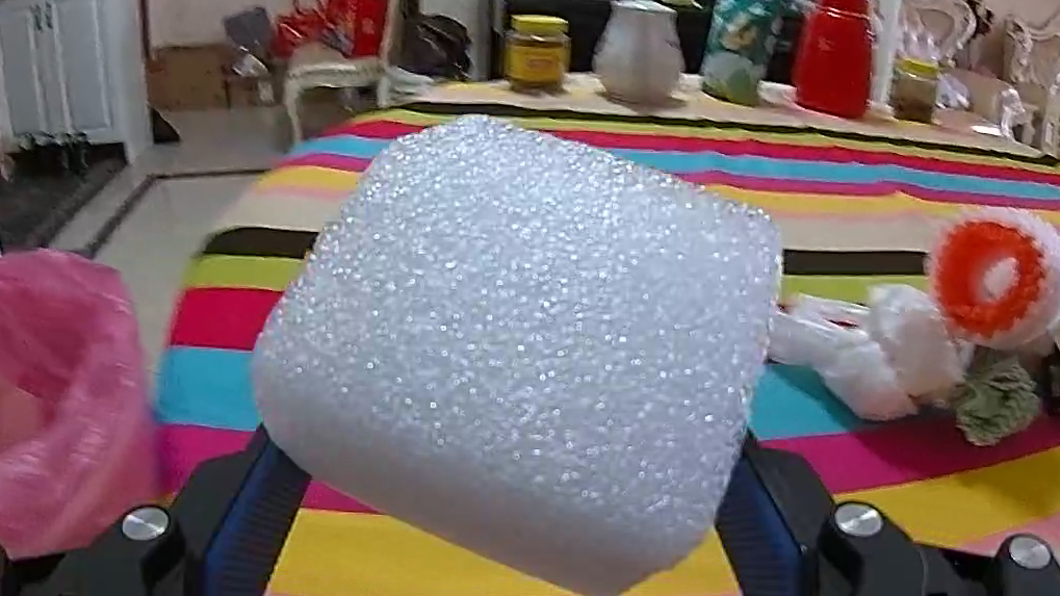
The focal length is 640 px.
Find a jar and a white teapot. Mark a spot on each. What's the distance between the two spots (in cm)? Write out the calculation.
Jar: at (537, 45), depth ≈ 90.6 cm
White teapot: at (641, 63), depth ≈ 86.4 cm
Gap across the image ≈ 14.9 cm
Depth gap = 90.6 - 86.4 = 4.2 cm
Distance = sqrt(gap across the image^2 + depth gap^2) = sqrt(14.9^2 + 4.2^2) = 15.5 cm
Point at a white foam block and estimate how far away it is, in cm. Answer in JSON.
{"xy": [514, 350], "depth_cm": 8.0}
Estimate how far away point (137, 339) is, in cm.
25.7
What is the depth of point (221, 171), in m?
2.787
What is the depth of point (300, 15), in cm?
348.2
